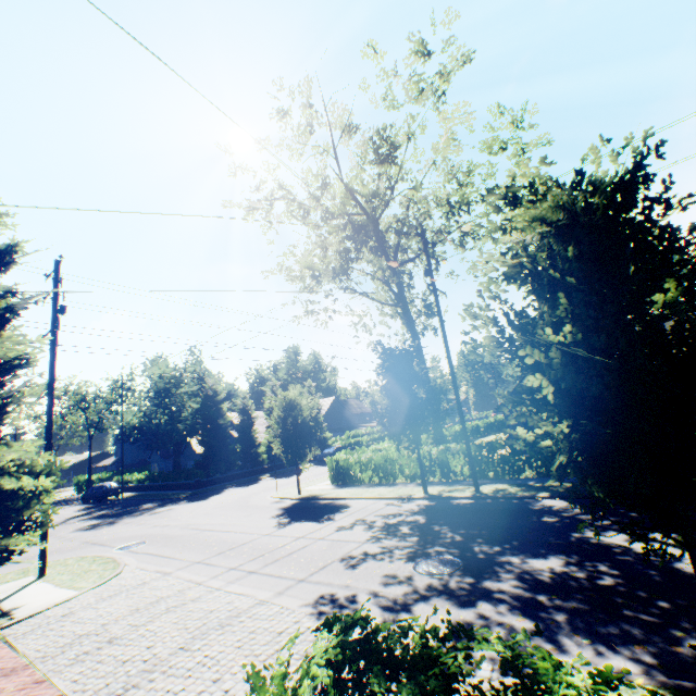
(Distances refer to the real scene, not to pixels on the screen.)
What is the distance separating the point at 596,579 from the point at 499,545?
246 cm

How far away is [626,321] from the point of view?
3865mm

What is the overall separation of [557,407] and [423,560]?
21.1 feet

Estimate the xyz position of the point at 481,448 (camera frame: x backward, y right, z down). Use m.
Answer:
(-17.06, 6.53, 4.93)

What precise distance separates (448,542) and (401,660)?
774 centimetres

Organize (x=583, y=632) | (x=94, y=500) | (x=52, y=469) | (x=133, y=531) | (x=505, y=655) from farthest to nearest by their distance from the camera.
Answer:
(x=94, y=500)
(x=133, y=531)
(x=52, y=469)
(x=583, y=632)
(x=505, y=655)

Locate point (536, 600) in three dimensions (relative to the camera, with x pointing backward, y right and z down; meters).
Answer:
(-6.09, 3.30, 4.42)

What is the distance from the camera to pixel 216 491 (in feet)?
94.5

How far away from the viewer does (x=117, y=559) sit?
485 inches

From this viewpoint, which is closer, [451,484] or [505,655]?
[505,655]

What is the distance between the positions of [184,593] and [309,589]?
336 centimetres

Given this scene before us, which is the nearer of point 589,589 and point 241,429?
point 589,589

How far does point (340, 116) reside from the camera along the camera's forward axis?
1919 centimetres

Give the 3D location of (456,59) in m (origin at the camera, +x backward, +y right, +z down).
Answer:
(-15.78, 4.91, -13.09)

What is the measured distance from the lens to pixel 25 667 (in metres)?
6.40

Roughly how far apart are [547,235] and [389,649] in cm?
447

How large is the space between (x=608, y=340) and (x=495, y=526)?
27.7 ft

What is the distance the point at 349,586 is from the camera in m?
7.69

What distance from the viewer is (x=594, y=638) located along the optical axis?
4934 millimetres

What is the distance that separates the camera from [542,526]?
9648 millimetres

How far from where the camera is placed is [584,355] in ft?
11.0

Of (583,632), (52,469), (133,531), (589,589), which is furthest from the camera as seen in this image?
(133,531)

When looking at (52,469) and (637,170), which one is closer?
(637,170)
